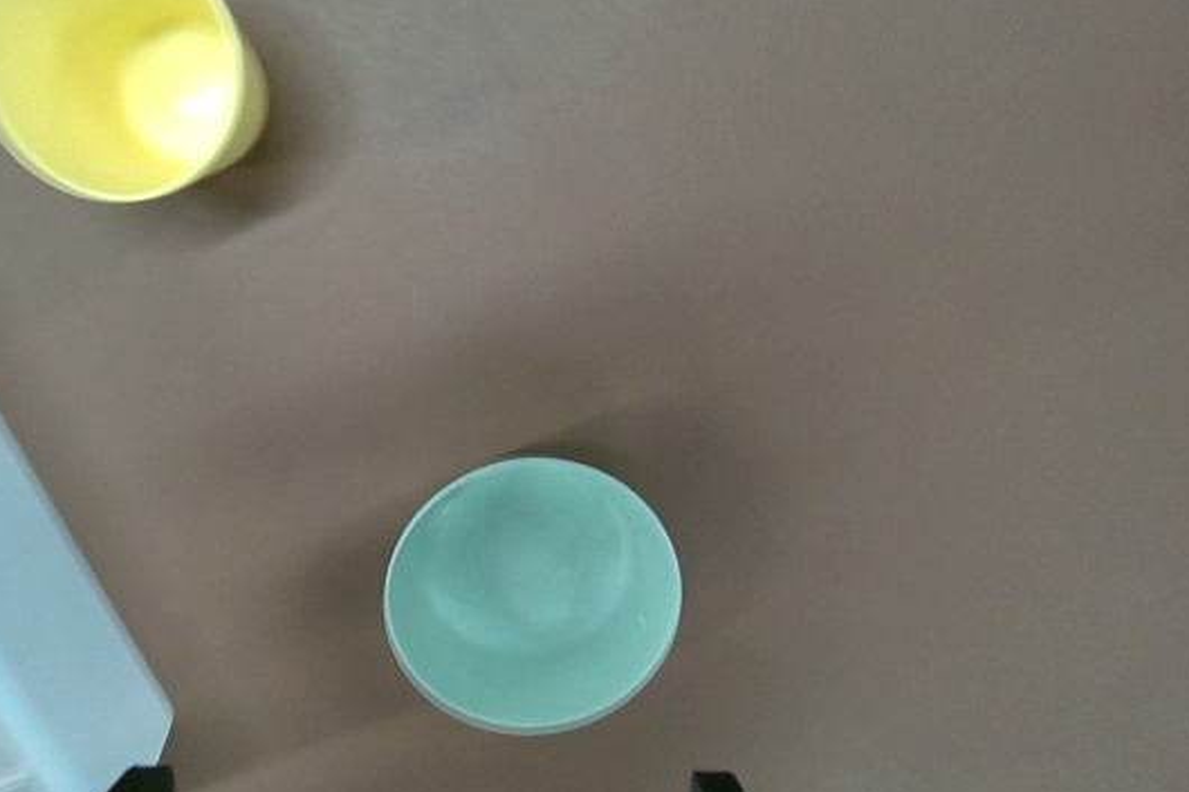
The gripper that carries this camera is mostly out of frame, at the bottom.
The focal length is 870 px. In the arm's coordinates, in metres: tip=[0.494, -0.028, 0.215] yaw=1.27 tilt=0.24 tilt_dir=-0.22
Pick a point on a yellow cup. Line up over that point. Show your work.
Yellow cup: pixel (117, 77)
Spot straight below the gripper: (456, 437)
Error right in the picture ≈ -0.120 m
Error up in the picture ≈ 0.146 m
Picture right, in the arm's axes = (cos(yaw), sin(yaw)) = (cos(1.27), sin(1.27)) = (0.296, 0.955)
Picture up, in the arm's axes = (-sin(yaw), cos(yaw)) = (-0.955, 0.296)
Move = error right · picture right + error up · picture up = -0.120 · (0.296, 0.955) + 0.146 · (-0.955, 0.296) = (-0.175, -0.071) m
New position = tip + move = (0.494, -0.028) + (-0.175, -0.071) = (0.319, -0.099) m
Length of the move = √((-0.175)² + (-0.071)²) = 0.189 m
Lined up before the move (within 0.02 m)? 0.189 ≥ 0.02, so no
